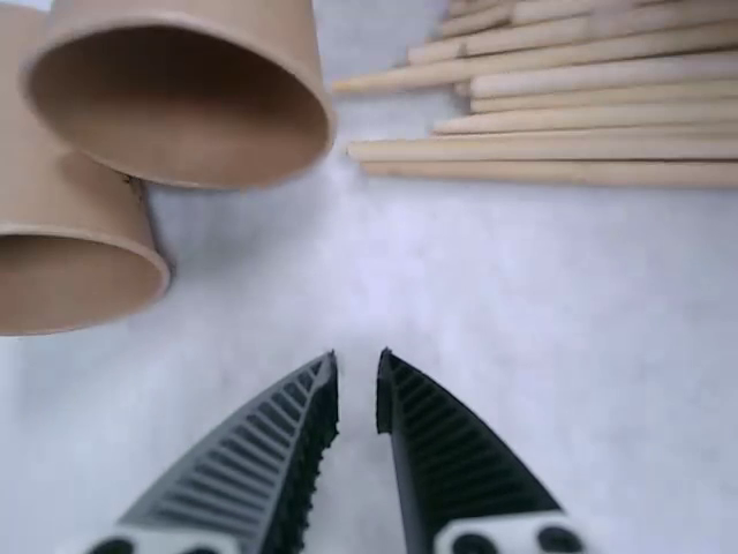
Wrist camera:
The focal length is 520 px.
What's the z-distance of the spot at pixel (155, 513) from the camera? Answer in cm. approx. 8.4 cm
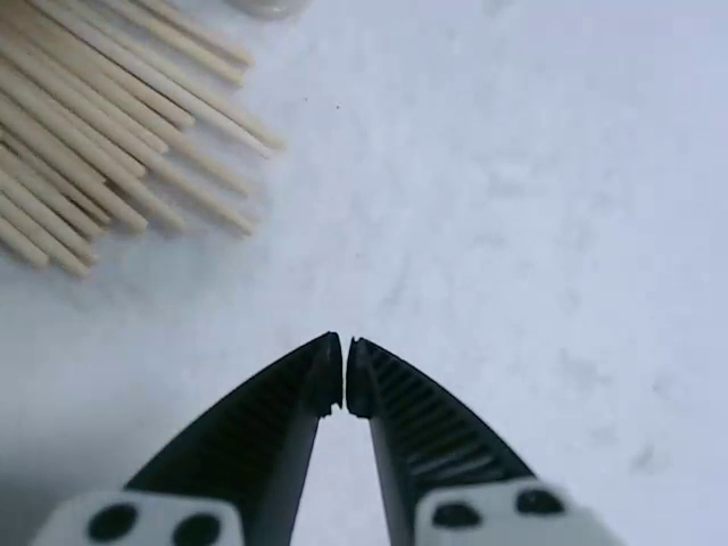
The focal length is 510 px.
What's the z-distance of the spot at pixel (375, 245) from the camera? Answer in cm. approx. 19.7 cm
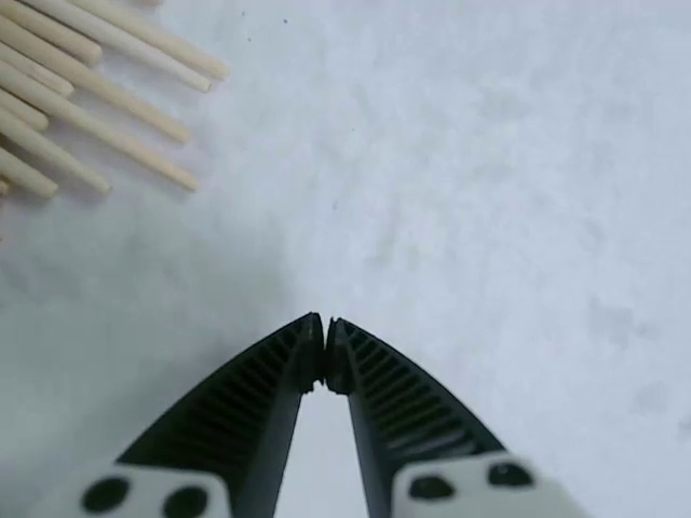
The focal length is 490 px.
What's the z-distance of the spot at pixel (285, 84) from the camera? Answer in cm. approx. 15.0 cm
